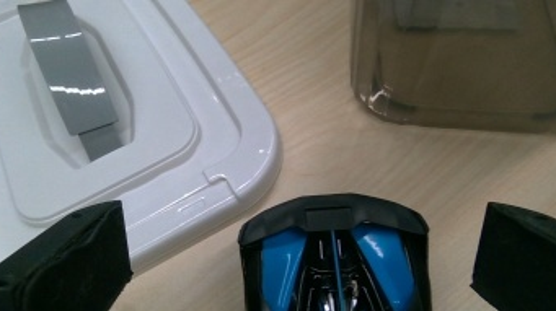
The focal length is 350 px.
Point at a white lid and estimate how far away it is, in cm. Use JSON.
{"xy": [193, 166], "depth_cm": 17.6}
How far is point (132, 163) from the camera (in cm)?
17.4
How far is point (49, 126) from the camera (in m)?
0.194
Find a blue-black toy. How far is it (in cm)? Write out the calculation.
Location: (335, 248)
Opposite edges: (246, 306), (430, 287)
Apparent size = √((430 - 246)² + (306 - 287)²) = 185 px
Real size ≈ 6.2 cm
Depth = focal length · real size / apparent size = 350 · 6.2 / 185 = 11.7 cm
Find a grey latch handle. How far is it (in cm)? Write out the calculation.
Location: (51, 28)
Opposite edges: (49, 85), (96, 66)
Apparent size = √((96 - 49)² + (85 - 66)²) = 51 px
Real size ≈ 2.3 cm
Depth = focal length · real size / apparent size = 350 · 2.3 / 51 = 15.8 cm
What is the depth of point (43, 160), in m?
0.181
